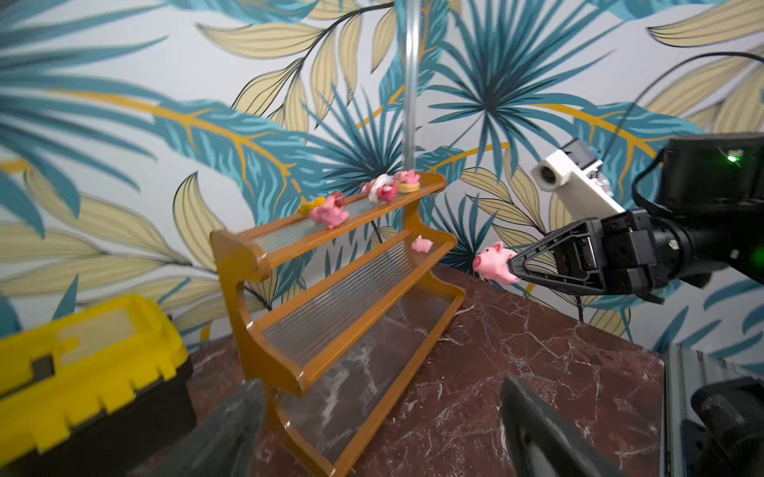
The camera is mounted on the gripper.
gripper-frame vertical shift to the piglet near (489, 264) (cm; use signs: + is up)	-4.9
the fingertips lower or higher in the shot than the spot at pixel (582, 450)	higher
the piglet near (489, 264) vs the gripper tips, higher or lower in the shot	higher
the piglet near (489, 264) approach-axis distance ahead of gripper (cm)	15.5
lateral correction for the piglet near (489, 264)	right
